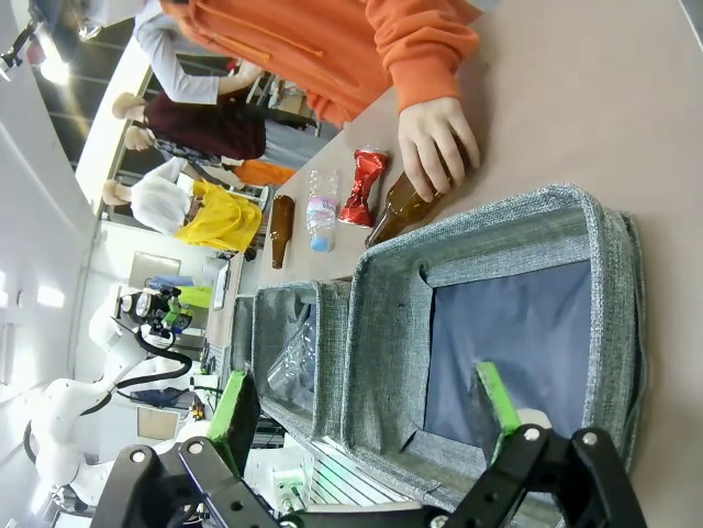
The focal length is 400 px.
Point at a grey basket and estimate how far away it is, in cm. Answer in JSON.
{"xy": [553, 226], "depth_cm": 27.6}
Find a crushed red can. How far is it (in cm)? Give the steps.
Position in the image: (371, 162)
Opposite edges: (355, 224), (373, 150)
Size in pixels = √((373 - 355)² + (224 - 150)²) = 76 px
Physical size ≈ 11.8 cm
Distance = focal length × physical size / size in pixels = 400 × 11.8 / 76 = 62.1 cm
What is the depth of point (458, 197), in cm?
43.7
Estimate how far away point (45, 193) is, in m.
2.955
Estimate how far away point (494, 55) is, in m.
0.408
